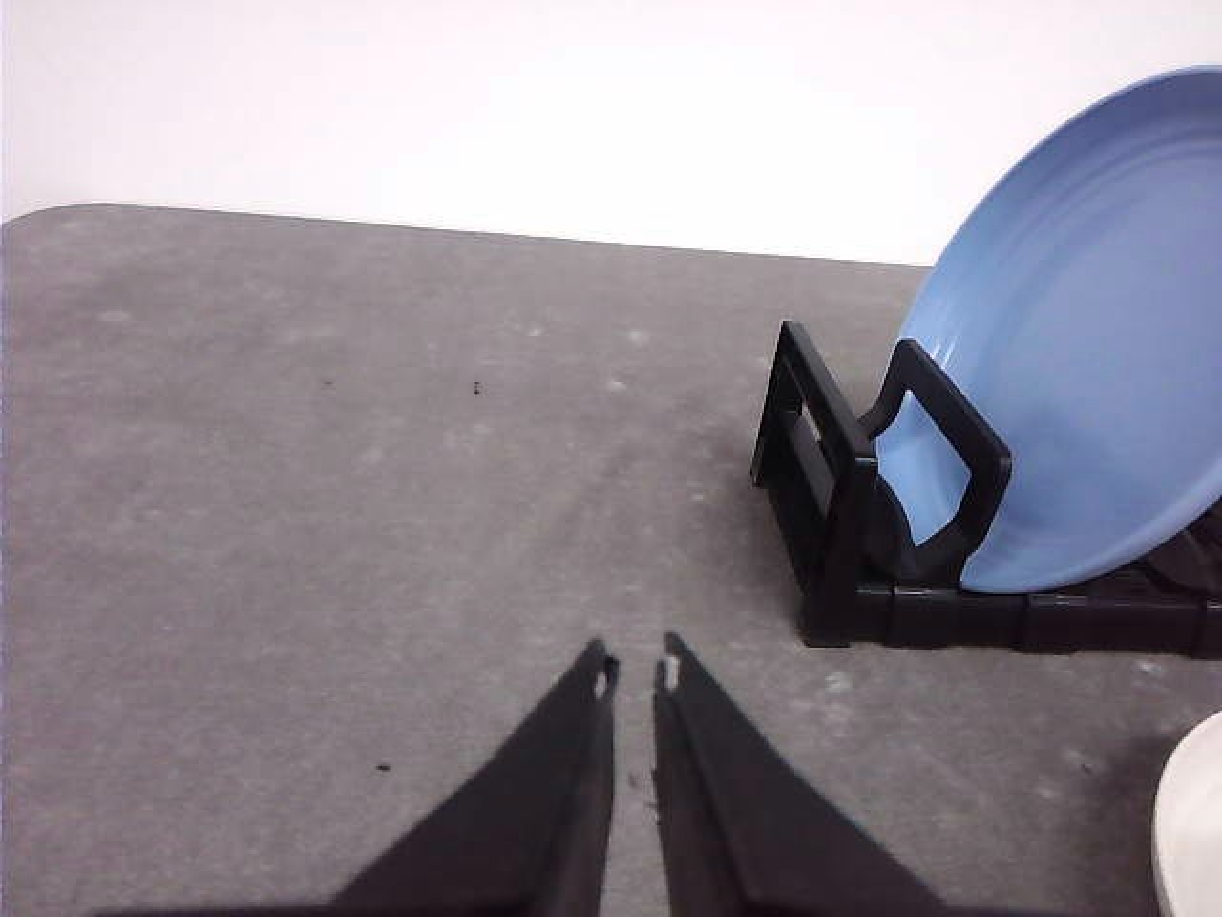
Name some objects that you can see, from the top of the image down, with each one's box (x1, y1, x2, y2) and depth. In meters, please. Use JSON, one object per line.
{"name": "blue plate", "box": [876, 67, 1222, 592], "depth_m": 0.352}
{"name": "black dish rack", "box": [752, 323, 1222, 659], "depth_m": 0.322}

